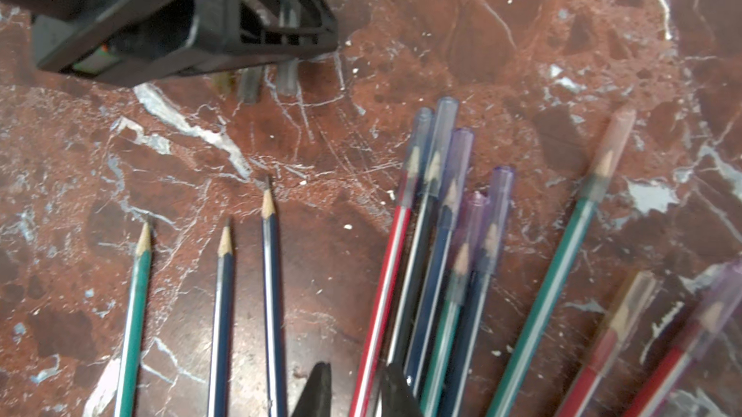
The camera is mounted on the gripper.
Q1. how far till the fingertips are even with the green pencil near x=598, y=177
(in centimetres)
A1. approximately 7.2 cm

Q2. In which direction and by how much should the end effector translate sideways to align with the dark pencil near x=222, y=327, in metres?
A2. left 0.061 m

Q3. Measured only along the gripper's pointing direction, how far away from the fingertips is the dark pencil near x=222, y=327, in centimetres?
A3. approximately 4.3 cm

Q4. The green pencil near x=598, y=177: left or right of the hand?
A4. right

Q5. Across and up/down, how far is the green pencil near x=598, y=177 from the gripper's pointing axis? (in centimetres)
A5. right 10.9 cm, then up 2.9 cm

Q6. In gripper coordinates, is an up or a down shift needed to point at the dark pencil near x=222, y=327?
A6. down

